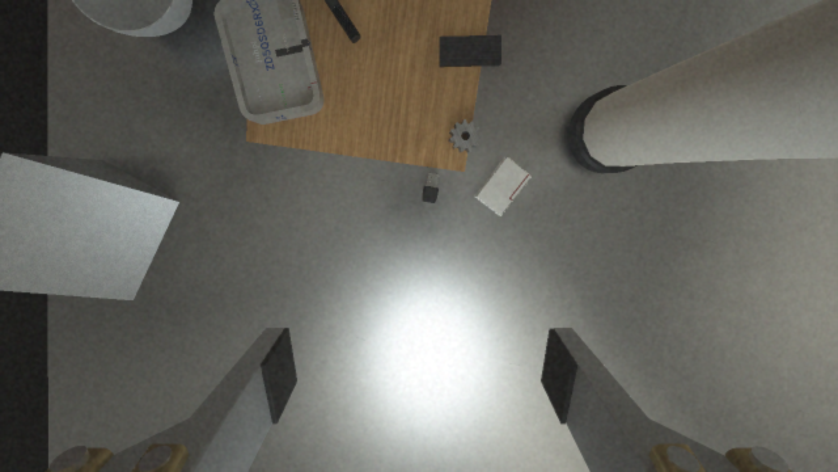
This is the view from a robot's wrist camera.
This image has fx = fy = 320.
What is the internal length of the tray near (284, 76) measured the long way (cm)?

10.6 cm

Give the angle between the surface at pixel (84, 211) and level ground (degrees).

44 degrees

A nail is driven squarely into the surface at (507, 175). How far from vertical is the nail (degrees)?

0 degrees

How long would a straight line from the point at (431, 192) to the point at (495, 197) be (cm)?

7.2 cm

